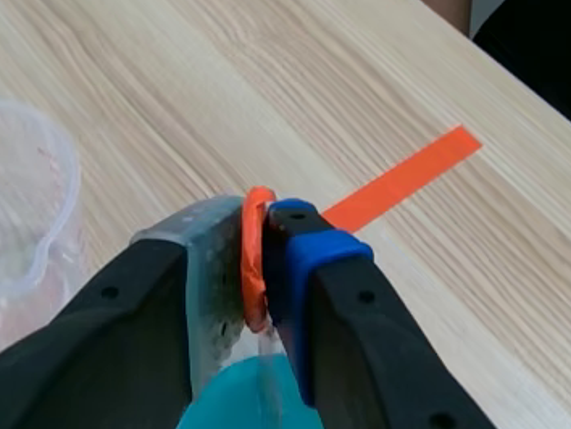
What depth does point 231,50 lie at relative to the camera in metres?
0.41

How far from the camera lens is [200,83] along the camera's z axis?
393 millimetres

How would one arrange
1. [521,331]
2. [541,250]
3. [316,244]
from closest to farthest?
[316,244]
[521,331]
[541,250]

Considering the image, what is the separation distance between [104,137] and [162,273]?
0.29m

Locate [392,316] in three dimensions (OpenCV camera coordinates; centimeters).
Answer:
(1.4, 1.4, 8.4)

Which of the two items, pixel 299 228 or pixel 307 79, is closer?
pixel 299 228

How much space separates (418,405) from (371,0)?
41.9cm

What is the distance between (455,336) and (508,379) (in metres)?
0.03

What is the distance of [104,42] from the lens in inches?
15.98

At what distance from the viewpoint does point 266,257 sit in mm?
122

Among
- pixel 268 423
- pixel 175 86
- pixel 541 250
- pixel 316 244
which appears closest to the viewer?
pixel 316 244

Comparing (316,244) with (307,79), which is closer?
(316,244)

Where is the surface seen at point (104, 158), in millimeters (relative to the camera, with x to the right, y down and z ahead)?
(-101, -31, 358)

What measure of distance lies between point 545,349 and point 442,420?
276 mm

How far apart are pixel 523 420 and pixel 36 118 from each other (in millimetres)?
256

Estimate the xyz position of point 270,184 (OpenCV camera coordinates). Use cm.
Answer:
(-0.8, -1.7, 35.6)

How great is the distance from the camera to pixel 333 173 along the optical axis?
36.3 cm

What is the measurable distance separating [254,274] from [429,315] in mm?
217

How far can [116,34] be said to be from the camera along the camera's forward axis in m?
0.41

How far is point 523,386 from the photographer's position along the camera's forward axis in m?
0.30

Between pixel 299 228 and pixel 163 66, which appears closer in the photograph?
pixel 299 228

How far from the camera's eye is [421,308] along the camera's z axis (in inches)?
12.63

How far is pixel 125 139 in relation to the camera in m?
0.36
